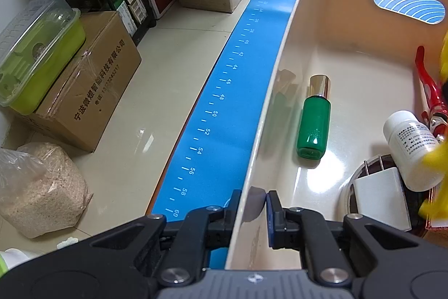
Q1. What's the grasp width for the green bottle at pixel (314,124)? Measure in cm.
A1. 2.4 centimeters

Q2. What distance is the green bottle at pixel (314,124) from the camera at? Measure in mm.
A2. 211 millimeters

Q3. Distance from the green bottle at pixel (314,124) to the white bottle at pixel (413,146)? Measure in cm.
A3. 8.1 centimeters

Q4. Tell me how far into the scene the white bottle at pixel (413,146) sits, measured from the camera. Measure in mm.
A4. 156 millimeters

